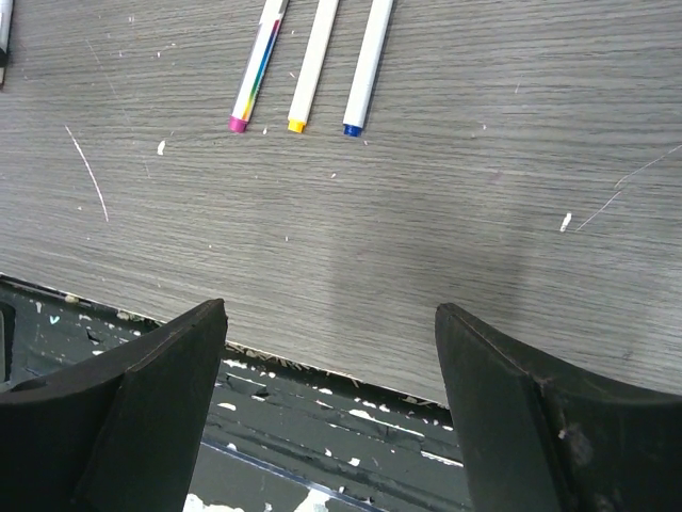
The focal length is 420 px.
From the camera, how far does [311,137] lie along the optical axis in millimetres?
223

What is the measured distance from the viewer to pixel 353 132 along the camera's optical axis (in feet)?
0.68

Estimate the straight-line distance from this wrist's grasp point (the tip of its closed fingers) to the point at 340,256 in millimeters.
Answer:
77

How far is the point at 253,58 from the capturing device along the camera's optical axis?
0.22 metres

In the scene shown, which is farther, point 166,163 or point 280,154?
point 166,163

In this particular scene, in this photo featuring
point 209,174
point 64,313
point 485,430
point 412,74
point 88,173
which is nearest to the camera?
point 485,430

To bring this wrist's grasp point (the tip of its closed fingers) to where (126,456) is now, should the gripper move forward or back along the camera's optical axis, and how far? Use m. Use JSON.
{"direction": "back", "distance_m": 0.069}

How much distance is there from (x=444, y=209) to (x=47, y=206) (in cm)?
30.4

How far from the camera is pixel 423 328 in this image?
0.21 meters

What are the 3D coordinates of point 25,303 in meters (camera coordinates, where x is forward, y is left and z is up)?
(0.348, 0.261, -0.036)

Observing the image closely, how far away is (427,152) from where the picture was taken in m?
0.20

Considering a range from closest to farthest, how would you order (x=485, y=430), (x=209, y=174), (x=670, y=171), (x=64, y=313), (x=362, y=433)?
(x=485, y=430), (x=670, y=171), (x=362, y=433), (x=209, y=174), (x=64, y=313)

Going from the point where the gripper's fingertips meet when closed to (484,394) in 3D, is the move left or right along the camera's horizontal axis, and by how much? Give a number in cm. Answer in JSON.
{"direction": "right", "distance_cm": 3.9}

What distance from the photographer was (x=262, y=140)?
0.24m

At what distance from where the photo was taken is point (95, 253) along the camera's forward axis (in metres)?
0.31

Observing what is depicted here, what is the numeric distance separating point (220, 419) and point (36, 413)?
0.23m

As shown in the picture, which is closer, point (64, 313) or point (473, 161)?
point (473, 161)

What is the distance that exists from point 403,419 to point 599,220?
13.3 cm

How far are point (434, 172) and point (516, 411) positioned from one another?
135 mm

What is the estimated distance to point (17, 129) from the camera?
12.93 inches

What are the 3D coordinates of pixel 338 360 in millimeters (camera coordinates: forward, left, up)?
(230, -2, -54)

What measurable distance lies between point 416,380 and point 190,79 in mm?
218

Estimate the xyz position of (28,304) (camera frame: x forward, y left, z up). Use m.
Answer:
(0.346, 0.257, -0.037)

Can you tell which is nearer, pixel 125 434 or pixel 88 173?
pixel 125 434

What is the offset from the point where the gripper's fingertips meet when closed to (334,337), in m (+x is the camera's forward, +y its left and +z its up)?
(0.081, -0.002, -0.024)

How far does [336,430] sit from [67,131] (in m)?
0.28

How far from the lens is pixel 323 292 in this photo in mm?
230
